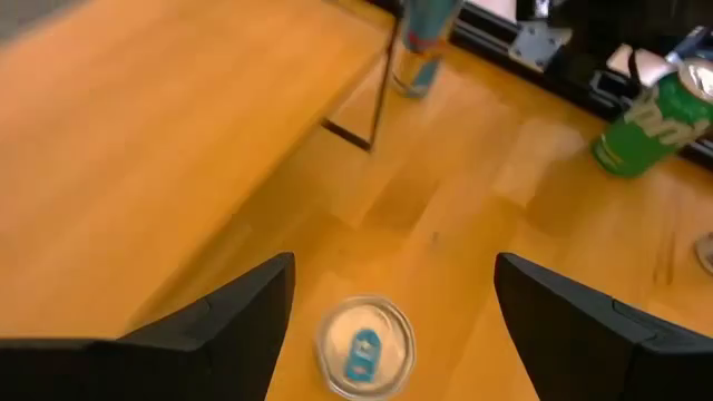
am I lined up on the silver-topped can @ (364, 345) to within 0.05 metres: no
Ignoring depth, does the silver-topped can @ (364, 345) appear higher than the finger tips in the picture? no
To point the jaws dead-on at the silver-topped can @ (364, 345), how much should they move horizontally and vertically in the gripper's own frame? left by 0.008 metres, down by 0.076 metres
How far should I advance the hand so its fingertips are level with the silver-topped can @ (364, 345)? about 0.052 metres
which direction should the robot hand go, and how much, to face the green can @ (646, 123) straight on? right by 0.275 metres, up by 0.010 metres
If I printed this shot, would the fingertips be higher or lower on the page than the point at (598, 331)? higher
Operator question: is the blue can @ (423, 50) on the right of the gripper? yes
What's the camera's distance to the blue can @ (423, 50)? about 0.377 metres
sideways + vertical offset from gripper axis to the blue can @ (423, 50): right by 0.056 metres, up by 0.078 metres
